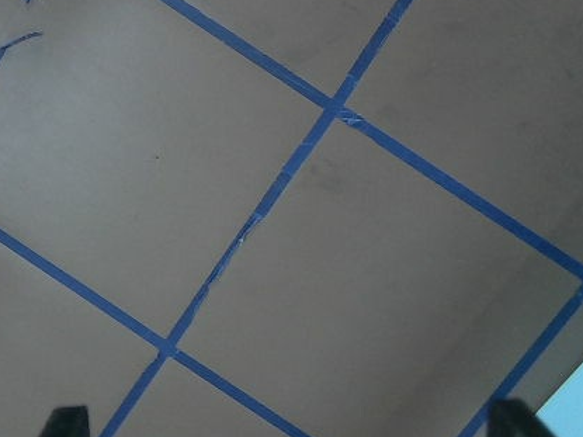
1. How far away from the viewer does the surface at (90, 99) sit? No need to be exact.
From where the picture was taken, the surface at (90, 99) is about 50 cm away.
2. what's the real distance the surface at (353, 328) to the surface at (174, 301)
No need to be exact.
Going straight from the surface at (353, 328) to the surface at (174, 301) covers 15 cm.
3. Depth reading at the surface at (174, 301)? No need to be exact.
The range from the camera to the surface at (174, 301) is 54 cm.
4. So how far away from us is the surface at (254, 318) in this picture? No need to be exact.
From the look of it, the surface at (254, 318) is 54 cm from the camera.
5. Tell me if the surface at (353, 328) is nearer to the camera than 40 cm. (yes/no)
No
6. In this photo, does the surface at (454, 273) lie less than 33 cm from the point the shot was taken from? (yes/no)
No
